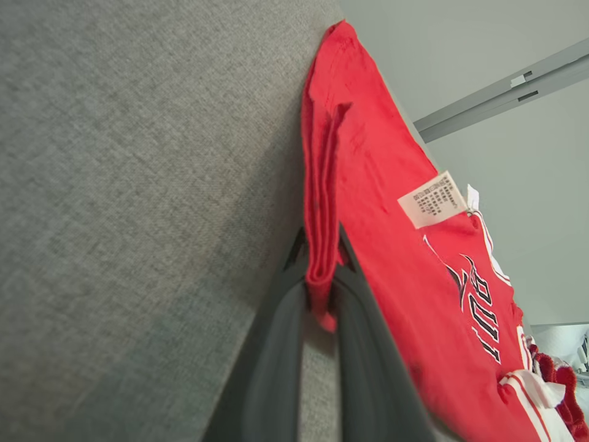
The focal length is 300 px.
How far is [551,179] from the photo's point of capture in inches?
25.43

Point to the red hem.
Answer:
[319,269]

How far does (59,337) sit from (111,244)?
0.025m

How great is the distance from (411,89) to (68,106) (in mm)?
663

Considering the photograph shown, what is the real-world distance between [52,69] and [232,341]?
0.098 meters

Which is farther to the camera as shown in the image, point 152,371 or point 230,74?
point 230,74

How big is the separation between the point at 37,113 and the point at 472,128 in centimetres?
73.8

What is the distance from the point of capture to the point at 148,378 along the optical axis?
3.37 inches

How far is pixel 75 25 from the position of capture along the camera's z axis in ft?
0.296

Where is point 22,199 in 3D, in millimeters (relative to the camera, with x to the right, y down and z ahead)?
(-66, -5, 74)

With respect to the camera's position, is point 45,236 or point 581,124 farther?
point 581,124

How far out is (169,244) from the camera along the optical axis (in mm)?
96

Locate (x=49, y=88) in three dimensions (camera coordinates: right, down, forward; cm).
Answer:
(-6.8, -3.7, 8.2)

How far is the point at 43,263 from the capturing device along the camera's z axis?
7.5cm

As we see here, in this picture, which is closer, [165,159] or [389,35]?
[165,159]

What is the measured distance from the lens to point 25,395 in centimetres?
6.8

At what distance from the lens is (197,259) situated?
4.00 inches

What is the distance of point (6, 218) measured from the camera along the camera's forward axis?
7.1cm
